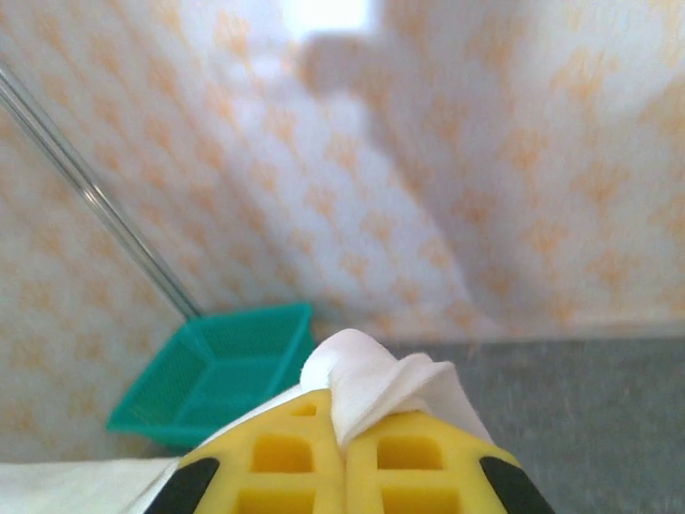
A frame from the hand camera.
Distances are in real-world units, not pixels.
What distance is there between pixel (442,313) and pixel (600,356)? roughly 22.6 centimeters
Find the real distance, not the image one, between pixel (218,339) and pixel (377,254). Roughly 43.0 centimeters.
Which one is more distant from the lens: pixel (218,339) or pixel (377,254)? Probably pixel (218,339).
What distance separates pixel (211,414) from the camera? Depth: 78.0 centimeters.
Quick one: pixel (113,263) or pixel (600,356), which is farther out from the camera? That's pixel (113,263).
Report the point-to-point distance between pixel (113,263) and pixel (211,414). approx 34.4 centimeters
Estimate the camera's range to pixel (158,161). About 69.1 centimeters.
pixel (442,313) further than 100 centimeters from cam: No.
